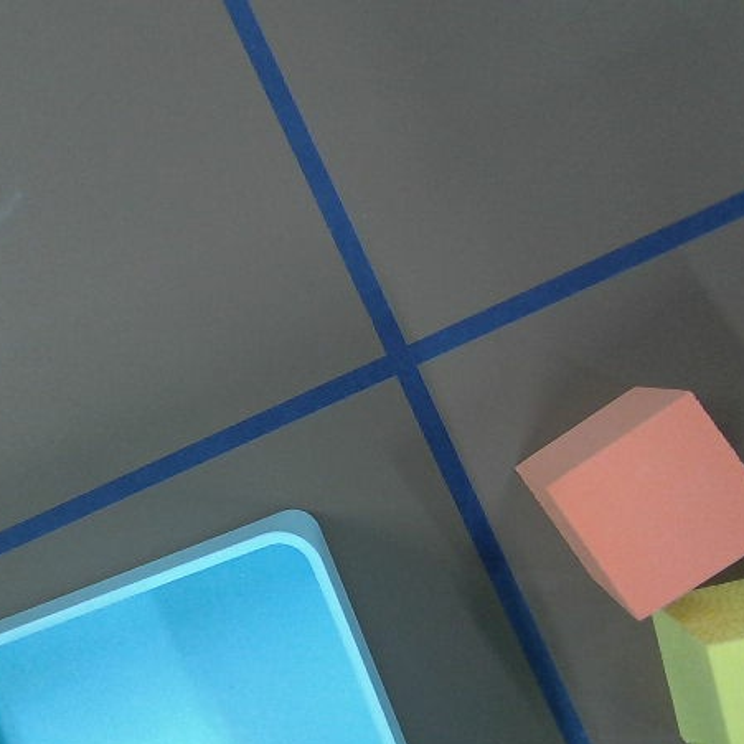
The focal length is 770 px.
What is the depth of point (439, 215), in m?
0.341
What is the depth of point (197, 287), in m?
0.355
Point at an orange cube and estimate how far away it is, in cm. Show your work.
Pixel: (645, 487)
Edges: (593, 414), (706, 577)
Size in pixels = sqrt((706 - 593)^2 + (577 - 414)^2) = 198 px
Real size ≈ 7.7 cm
Distance = focal length * real size / size in pixels = 770 * 7.7 / 198 = 29.9 cm
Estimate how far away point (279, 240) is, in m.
0.350
